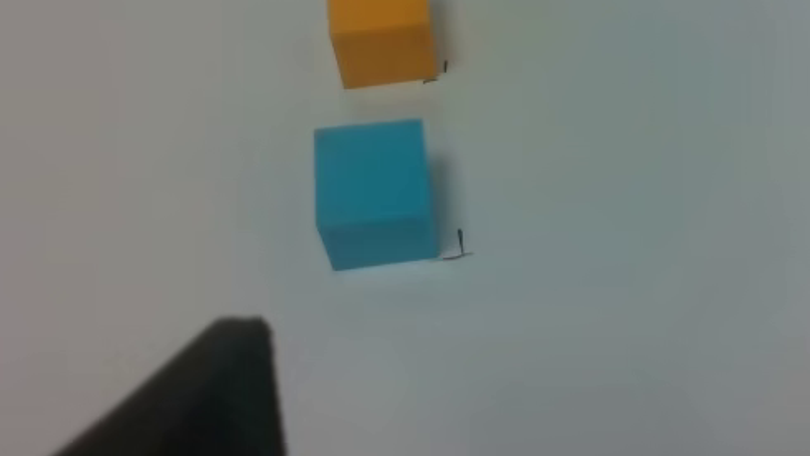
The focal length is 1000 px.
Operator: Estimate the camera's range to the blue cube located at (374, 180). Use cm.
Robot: approx. 36.3 centimetres
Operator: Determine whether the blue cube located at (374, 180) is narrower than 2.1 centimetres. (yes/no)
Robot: no
